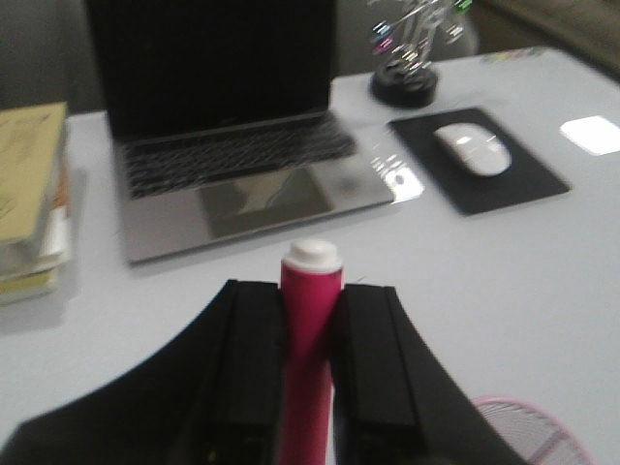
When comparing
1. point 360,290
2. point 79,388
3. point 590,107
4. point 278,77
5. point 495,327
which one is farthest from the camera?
point 590,107

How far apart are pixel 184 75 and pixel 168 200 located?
169mm

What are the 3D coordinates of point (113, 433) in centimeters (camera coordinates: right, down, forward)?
(-2.5, 2.9, 6.2)

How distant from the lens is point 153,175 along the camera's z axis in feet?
1.832

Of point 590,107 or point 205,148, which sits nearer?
point 205,148

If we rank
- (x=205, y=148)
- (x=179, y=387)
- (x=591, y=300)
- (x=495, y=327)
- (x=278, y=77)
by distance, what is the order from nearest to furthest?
(x=179, y=387) → (x=495, y=327) → (x=591, y=300) → (x=205, y=148) → (x=278, y=77)

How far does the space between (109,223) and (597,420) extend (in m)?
0.487

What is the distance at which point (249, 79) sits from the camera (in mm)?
630

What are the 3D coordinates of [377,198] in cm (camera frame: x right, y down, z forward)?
(7.8, -1.5, 55.6)

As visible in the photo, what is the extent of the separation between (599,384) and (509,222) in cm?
19.9

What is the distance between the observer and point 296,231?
51.9cm

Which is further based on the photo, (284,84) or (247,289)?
(284,84)

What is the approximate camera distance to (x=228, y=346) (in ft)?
0.299

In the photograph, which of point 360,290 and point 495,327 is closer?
point 360,290

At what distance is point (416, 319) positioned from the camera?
44.2cm

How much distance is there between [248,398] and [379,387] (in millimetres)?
22

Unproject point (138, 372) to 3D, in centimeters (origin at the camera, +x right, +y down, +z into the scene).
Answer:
(-2.8, 2.6, 7.8)

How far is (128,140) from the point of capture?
0.603 meters

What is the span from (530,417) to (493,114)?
54.5cm

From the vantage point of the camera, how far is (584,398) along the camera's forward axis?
1.293 feet

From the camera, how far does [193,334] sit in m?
0.091

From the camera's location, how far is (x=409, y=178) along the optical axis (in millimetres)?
604

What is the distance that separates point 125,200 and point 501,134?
1.698ft
